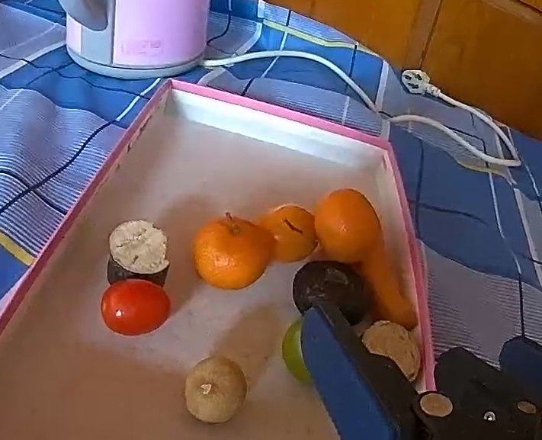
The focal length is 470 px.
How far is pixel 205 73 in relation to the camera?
441 millimetres

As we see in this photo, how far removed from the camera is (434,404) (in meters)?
0.084

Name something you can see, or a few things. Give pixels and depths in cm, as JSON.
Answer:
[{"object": "red tomato", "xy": [136, 307], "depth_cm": 19.7}, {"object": "pale round fruit", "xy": [216, 390], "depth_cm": 18.0}]

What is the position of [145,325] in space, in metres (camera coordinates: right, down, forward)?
(-0.054, 0.048, 0.200)

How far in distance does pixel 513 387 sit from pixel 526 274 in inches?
10.27

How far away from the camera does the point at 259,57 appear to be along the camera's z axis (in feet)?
1.627

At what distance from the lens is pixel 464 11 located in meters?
0.524

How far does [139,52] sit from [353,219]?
0.842 feet

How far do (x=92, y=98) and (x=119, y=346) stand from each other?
0.241 meters

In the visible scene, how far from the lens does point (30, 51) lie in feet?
1.322

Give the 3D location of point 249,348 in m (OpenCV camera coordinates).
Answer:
(-0.008, 0.062, 0.223)

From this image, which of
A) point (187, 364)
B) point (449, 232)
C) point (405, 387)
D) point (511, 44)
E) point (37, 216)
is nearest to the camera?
point (405, 387)

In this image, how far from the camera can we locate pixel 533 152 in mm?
542

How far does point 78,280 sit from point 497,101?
1.913 ft

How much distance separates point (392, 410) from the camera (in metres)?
0.082

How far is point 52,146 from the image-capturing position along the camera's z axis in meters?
0.299

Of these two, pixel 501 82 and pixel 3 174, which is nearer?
pixel 3 174

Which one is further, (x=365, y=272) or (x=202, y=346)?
(x=365, y=272)
